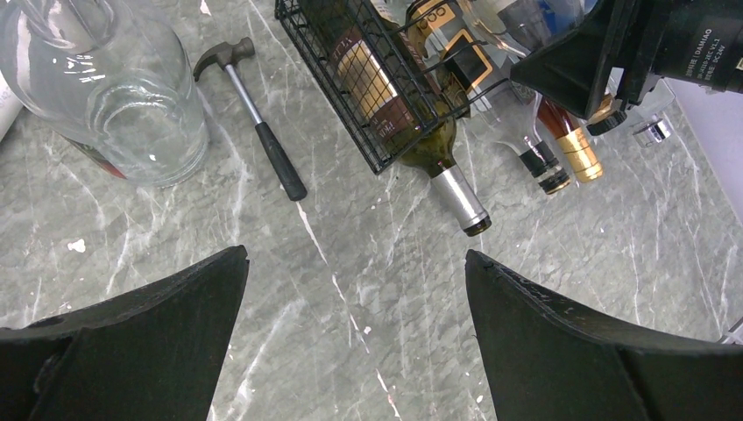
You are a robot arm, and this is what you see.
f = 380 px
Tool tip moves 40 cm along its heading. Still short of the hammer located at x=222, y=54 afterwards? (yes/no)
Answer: no
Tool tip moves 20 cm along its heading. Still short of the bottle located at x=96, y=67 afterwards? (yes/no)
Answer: no
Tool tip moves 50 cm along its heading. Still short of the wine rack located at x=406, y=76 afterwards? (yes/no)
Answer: no
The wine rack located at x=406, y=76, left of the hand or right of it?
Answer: Easy: right.
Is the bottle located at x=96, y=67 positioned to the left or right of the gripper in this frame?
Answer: Confirmed: left.
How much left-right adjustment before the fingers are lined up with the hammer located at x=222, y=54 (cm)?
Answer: I'd say 13.7 cm left.
